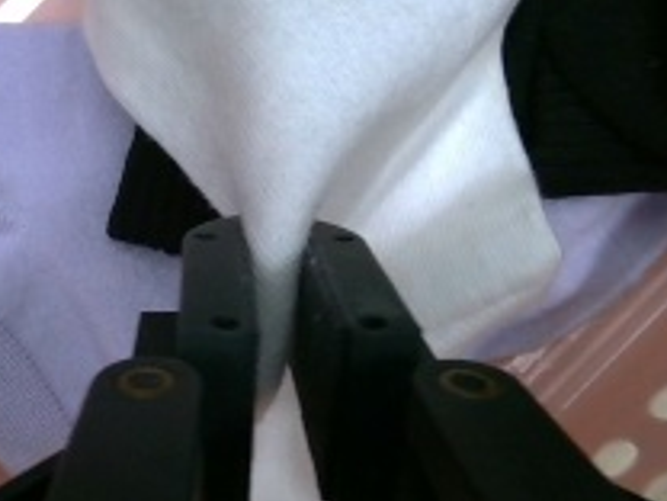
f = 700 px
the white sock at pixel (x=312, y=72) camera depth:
9.7 centimetres.
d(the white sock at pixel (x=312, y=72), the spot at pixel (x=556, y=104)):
5.6 centimetres.
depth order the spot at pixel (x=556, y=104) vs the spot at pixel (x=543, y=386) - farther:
The spot at pixel (x=543, y=386).
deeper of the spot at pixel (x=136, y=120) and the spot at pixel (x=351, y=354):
The spot at pixel (x=136, y=120).
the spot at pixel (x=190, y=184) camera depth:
12.8 centimetres.
